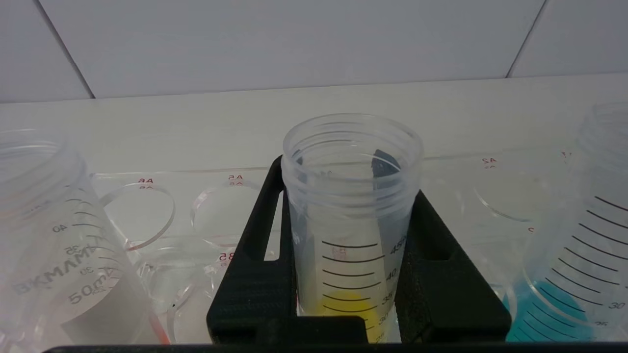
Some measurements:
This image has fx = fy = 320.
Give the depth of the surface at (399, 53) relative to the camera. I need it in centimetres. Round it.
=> 35 cm
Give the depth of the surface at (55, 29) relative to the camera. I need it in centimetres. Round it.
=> 30 cm
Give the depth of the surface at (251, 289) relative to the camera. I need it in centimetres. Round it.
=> 7 cm
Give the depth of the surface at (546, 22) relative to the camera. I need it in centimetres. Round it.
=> 33 cm
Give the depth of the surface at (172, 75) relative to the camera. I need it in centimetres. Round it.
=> 34 cm
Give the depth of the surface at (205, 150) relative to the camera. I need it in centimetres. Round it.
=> 29 cm
